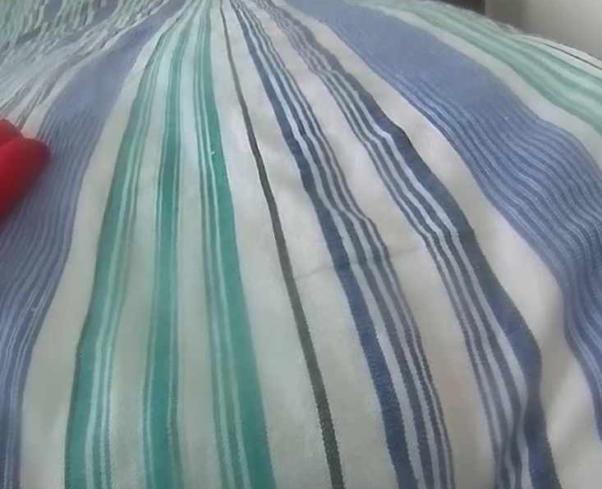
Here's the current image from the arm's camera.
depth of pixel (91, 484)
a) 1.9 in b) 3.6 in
b)

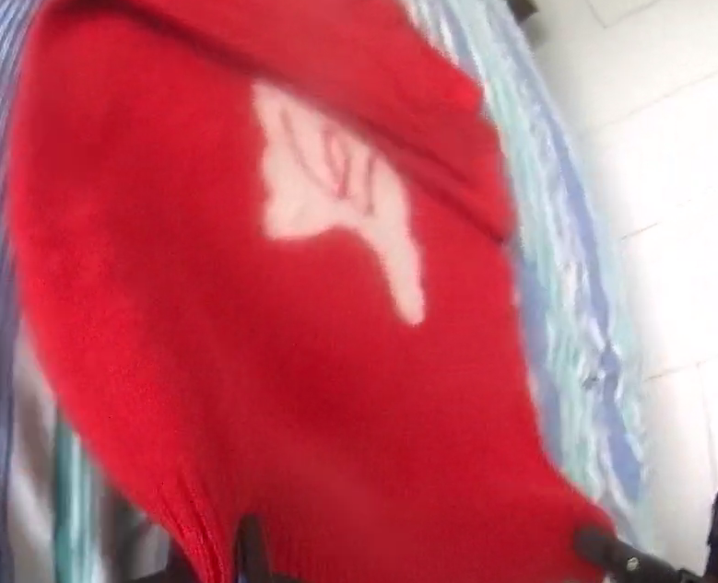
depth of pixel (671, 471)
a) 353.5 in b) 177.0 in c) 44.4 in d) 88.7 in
c)

